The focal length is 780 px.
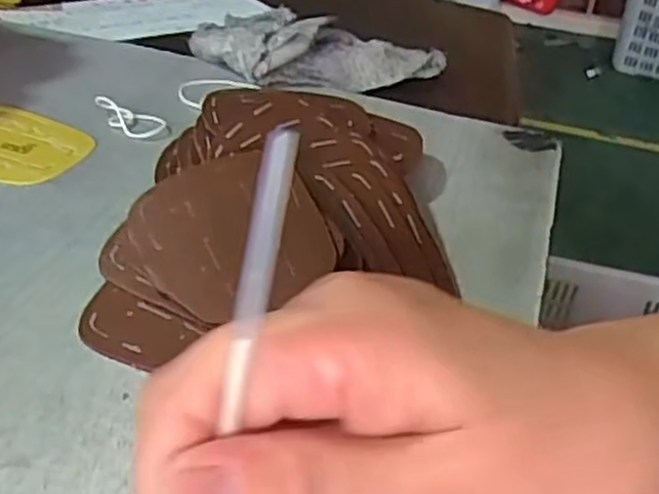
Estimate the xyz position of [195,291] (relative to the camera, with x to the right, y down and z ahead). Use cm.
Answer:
(-5.1, 1.7, 29.6)

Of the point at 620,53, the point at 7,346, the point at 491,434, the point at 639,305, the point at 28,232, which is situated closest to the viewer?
the point at 491,434

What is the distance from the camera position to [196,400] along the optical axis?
0.16m

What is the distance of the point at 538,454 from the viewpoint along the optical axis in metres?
0.16

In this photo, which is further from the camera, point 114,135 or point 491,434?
point 114,135

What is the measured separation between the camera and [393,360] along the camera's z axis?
6.31 inches

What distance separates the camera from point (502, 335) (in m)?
0.17

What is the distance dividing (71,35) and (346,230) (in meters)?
0.31

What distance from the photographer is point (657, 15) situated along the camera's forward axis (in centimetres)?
251.3

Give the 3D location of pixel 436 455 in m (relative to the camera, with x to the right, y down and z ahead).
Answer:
(0.022, 0.042, 0.160)

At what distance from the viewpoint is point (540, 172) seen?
43.9 centimetres

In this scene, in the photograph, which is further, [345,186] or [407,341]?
[345,186]

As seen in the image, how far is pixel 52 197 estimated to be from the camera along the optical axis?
1.215 ft

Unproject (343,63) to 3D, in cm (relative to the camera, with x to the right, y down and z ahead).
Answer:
(1.0, -12.3, 52.6)

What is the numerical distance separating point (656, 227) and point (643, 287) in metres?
0.94

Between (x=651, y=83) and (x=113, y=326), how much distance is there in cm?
275.7

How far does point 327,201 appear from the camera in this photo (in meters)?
0.34

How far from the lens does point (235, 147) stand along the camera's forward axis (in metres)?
0.37

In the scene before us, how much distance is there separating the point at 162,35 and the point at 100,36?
0.150 ft

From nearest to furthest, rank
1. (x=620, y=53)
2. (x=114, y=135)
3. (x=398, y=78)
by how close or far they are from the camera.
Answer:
(x=114, y=135) < (x=398, y=78) < (x=620, y=53)

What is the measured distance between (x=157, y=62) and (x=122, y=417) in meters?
0.31

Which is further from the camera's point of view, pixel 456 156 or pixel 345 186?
pixel 456 156

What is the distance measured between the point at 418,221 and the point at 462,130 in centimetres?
14.4
